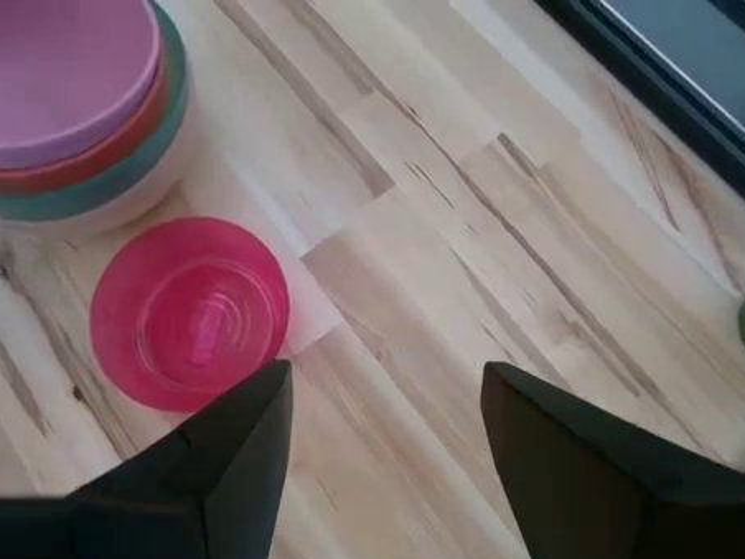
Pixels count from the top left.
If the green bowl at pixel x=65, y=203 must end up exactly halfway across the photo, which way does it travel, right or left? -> right
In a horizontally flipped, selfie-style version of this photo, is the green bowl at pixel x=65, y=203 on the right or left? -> right
